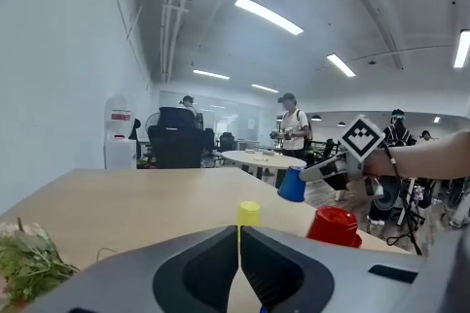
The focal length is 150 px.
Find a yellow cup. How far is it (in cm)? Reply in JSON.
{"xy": [249, 209], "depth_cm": 30.1}
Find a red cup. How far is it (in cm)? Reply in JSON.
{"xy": [334, 225], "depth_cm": 12.2}
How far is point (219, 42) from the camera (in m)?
3.742
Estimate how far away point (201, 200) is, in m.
0.475
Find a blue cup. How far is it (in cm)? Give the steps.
Pixel: (293, 187)
Opposite edges: (290, 200), (293, 167)
Apparent size = sqrt((293 - 290)^2 + (200 - 167)^2) = 33 px
True size: about 7.9 cm
Distance = focal length * true size / apparent size = 150 * 7.9 / 33 = 35.9 cm
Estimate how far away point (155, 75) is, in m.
4.446
